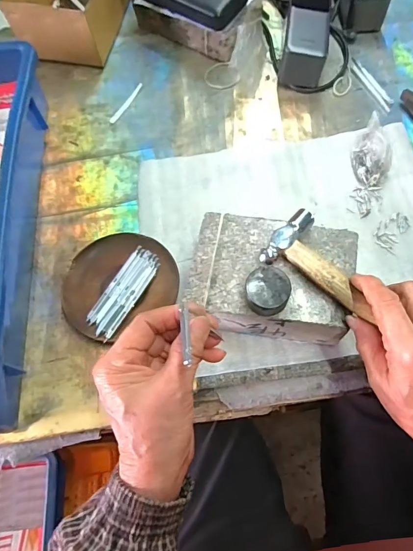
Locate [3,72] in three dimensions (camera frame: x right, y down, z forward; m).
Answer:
(-0.229, -0.230, 0.470)

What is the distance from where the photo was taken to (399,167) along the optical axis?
455mm

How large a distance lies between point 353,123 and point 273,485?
451 mm

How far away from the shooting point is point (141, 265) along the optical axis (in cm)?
40.9

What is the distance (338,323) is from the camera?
1.055ft

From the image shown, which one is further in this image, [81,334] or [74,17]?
[74,17]

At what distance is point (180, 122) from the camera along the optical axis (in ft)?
1.66

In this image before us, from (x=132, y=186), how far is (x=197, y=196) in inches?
3.06

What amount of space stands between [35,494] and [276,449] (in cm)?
48.4

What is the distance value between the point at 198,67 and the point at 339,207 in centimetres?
27.5

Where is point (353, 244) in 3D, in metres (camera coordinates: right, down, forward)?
(0.137, -0.028, 0.350)

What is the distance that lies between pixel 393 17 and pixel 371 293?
51.9 centimetres

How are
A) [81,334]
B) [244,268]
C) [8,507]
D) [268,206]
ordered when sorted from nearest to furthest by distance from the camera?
[244,268] < [81,334] < [268,206] < [8,507]

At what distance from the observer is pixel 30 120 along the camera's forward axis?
452 mm

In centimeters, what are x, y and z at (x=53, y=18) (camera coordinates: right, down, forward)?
(-18.3, -31.0, 50.0)

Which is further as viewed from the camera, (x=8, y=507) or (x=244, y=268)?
(x=8, y=507)

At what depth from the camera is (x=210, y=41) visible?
0.52 m

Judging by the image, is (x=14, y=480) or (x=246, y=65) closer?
(x=246, y=65)

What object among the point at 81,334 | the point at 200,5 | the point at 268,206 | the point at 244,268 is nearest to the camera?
the point at 244,268

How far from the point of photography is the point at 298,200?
0.44m

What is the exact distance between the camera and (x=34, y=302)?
41.9cm

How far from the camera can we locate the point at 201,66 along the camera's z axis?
53.6 cm

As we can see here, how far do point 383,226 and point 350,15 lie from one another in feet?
1.05
